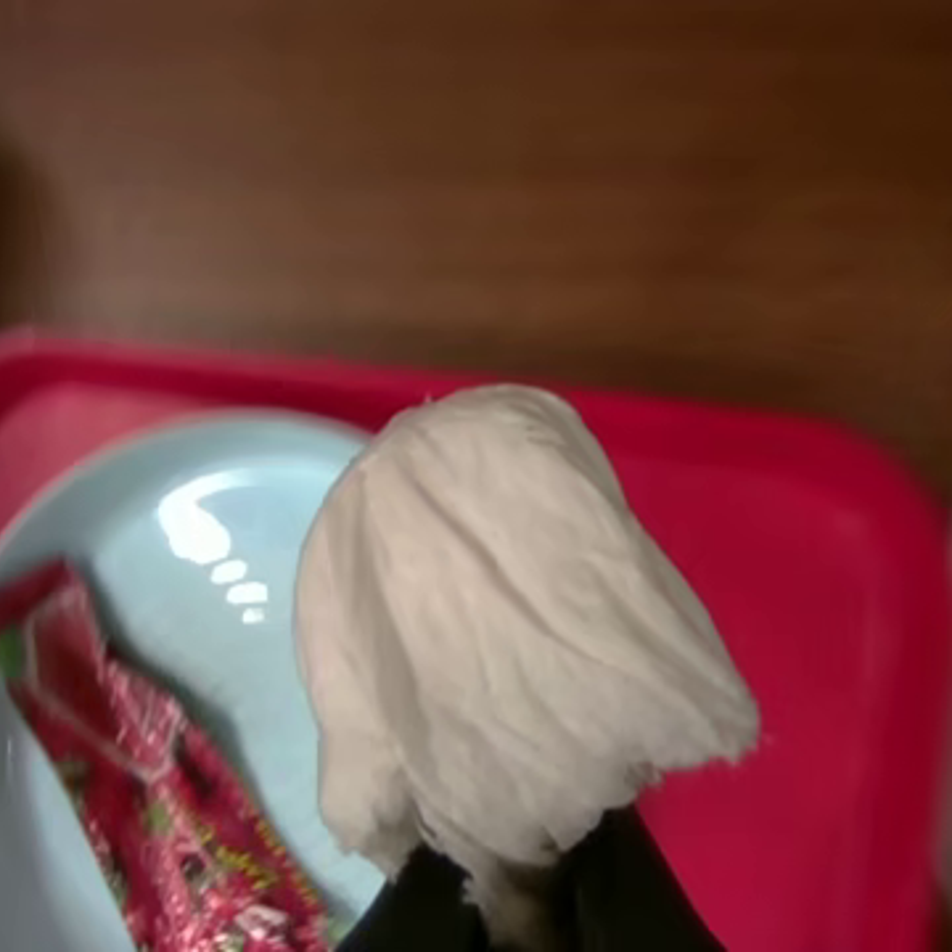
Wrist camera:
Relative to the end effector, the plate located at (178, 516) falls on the left.
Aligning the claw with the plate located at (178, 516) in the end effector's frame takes 9.9 centimetres left and 3.9 centimetres down.
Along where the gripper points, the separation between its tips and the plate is 14.0 centimetres.
